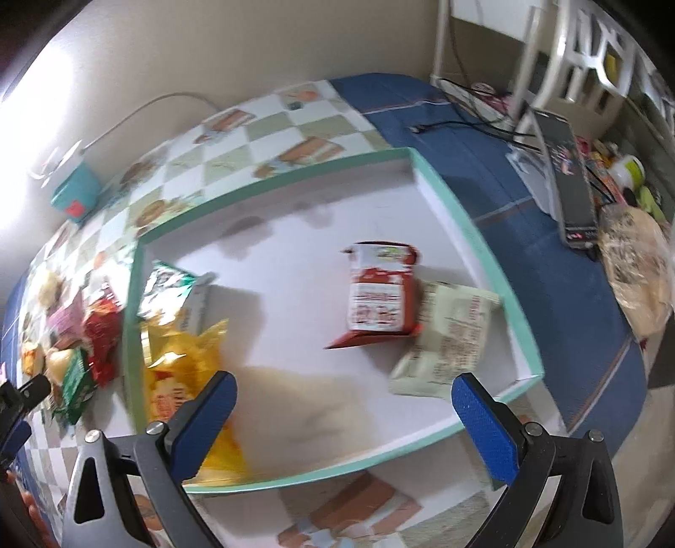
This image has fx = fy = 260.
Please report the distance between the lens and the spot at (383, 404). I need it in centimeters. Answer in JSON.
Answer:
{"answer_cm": 16.3}
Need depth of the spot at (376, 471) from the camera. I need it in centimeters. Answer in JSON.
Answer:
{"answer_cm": 14.5}
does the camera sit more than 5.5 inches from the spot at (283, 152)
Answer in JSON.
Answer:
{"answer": true}
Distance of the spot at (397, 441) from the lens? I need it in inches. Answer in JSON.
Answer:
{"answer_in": 6.0}
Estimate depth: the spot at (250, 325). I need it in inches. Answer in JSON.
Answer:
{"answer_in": 7.4}
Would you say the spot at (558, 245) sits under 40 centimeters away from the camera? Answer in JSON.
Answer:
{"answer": true}
